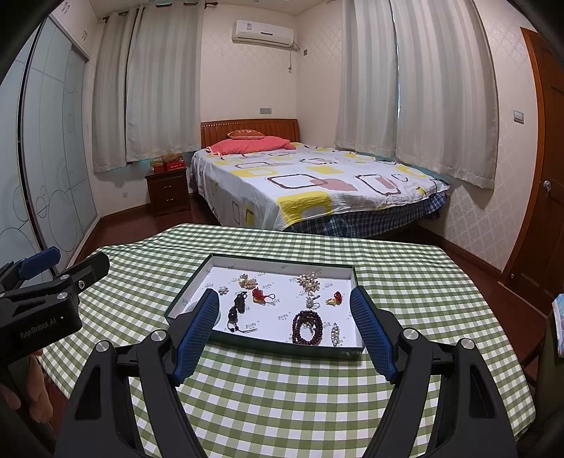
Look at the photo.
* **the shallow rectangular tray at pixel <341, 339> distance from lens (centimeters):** 32.3
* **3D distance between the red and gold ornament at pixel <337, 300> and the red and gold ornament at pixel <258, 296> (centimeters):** 15.4
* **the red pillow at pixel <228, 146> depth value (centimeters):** 212.0
